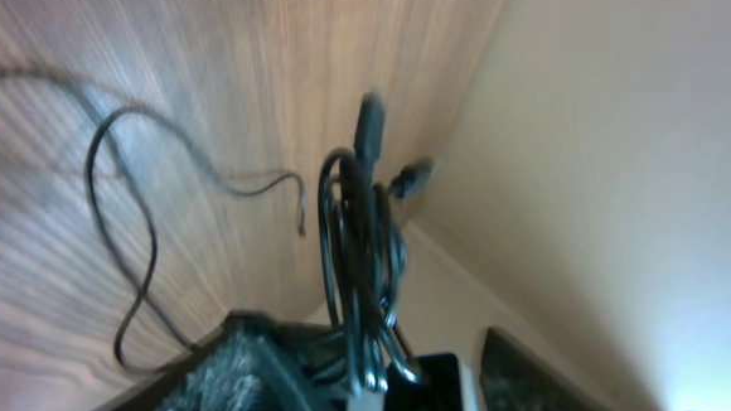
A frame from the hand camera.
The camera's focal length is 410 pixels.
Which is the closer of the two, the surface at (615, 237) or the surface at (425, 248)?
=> surface at (615, 237)
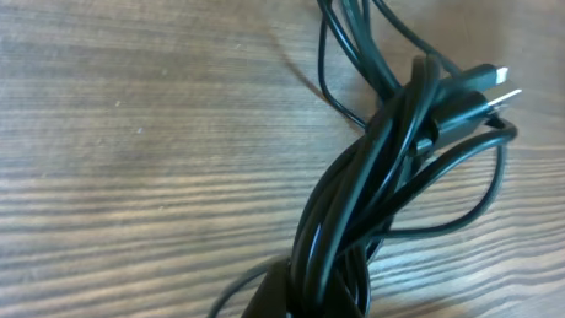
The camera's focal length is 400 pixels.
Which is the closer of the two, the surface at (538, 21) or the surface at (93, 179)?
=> surface at (93, 179)
